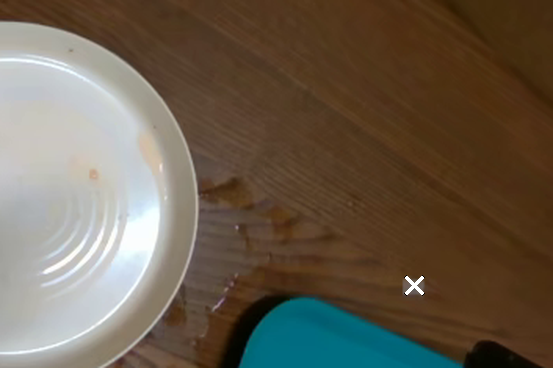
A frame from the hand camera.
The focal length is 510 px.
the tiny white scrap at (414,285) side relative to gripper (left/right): Right
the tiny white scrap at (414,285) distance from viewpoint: 0.426 meters
